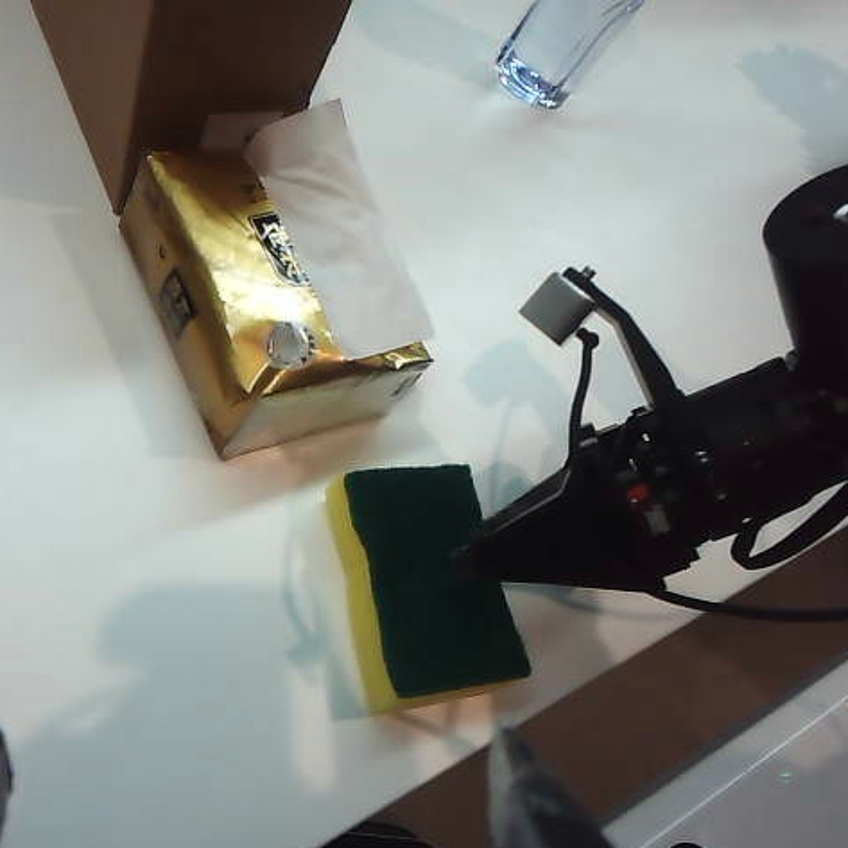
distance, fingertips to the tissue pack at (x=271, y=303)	27.6 cm
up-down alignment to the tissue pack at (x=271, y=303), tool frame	down: 4.3 cm
